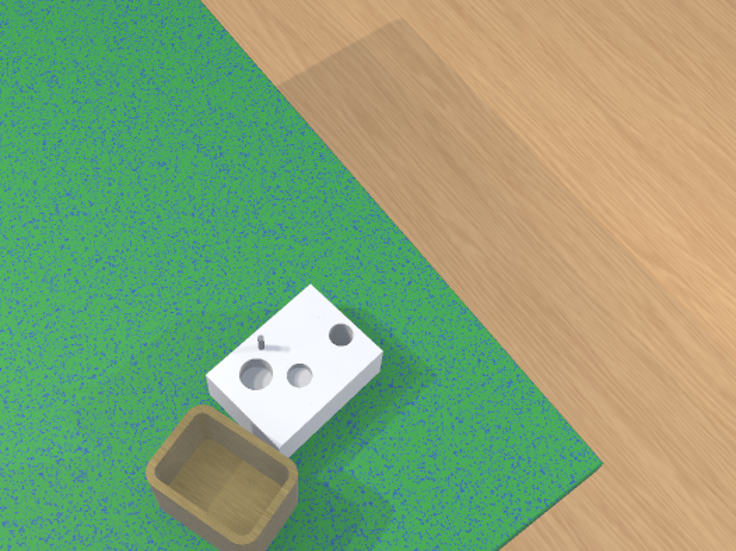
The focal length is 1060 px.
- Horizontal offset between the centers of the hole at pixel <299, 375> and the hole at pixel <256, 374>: 4 cm
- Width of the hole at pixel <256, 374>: 3 cm
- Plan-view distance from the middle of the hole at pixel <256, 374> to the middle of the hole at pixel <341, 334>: 10 cm
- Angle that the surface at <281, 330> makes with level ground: 0°
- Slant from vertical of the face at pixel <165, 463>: 1°
